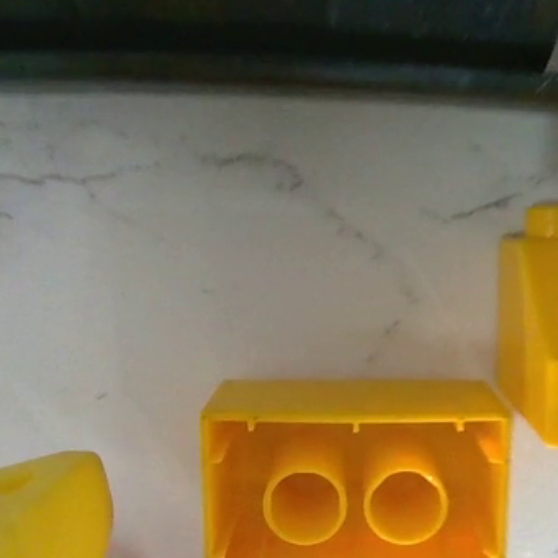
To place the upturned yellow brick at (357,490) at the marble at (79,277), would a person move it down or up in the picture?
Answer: up
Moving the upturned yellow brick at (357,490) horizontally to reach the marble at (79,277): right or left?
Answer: left
